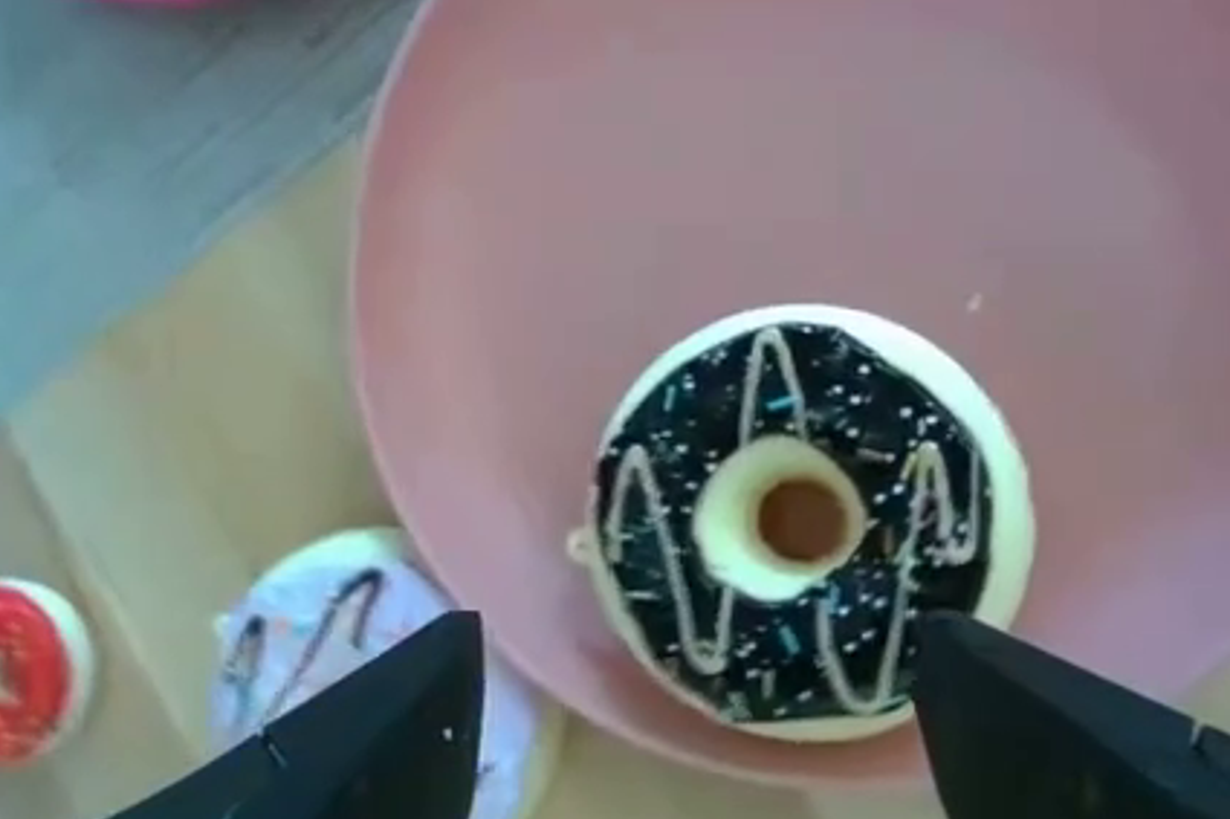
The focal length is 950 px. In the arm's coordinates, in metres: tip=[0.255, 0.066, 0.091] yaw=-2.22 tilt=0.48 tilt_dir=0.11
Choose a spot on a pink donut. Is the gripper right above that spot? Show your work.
Pink donut: at (325, 635)
Going straight down, the gripper lands at: (813, 603)
Offset right in the image ≈ -0.107 m
Offset up in the image ≈ -0.012 m
Image right, in the arm's axes = (cos(yaw), sin(yaw)) = (cos(-2.22), sin(-2.22)) = (-0.605, -0.797)
Image up, in the arm's axes = (-sin(yaw), cos(yaw)) = (0.797, -0.605)
Move = offset right × image right + offset up × image up = -0.107 × (-0.605, -0.797) + (-0.012) × (0.797, -0.605) = (0.055, 0.093) m
Target = tip + move = (0.255, 0.066) + (0.055, 0.093) = (0.310, 0.159) m
Distance to move = √(0.055² + 0.093²) = 0.108 m
Lined up (within 0.02 m)? 0.108 ≥ 0.02, so no
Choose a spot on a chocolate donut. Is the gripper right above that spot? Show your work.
Chocolate donut: at (803, 522)
Going straight down, the gripper lands at: (813, 603)
Offset right in the image ≈ -0.004 m
Offset up in the image ≈ 0.015 m
Image right, in the arm's axes = (cos(yaw), sin(yaw)) = (cos(-2.22), sin(-2.22)) = (-0.605, -0.797)
Image up, in the arm's axes = (-sin(yaw), cos(yaw)) = (0.797, -0.605)
Move = offset right × image right + offset up × image up = -0.004 × (-0.605, -0.797) + 0.015 × (0.797, -0.605) = (0.014, -0.006) m
Target = tip + move = (0.255, 0.066) + (0.014, -0.006) = (0.269, 0.060) m
Distance to move = √(0.014² + (-0.006)²) = 0.015 m
Lined up (within 0.02 m)? 0.015 < 0.02, so yes
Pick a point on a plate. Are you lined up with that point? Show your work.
Plate: at (1156, 331)
Going straight down, the gripper lands at: (813, 603)
Offset right in the image ≈ 0.061 m
Offset up in the image ≈ 0.051 m
Image right, in the arm's axes = (cos(yaw), sin(yaw)) = (cos(-2.22), sin(-2.22)) = (-0.605, -0.797)
Image up, in the arm's axes = (-sin(yaw), cos(yaw)) = (0.797, -0.605)
Move = offset right × image right + offset up × image up = 0.061 × (-0.605, -0.797) + 0.051 × (0.797, -0.605) = (0.004, -0.079) m
Target = tip + move = (0.255, 0.066) + (0.004, -0.079) = (0.259, -0.013) m
Distance to move = √(0.004² + (-0.079)²) = 0.079 m
Lined up (within 0.02 m)? 0.079 ≥ 0.02, so no
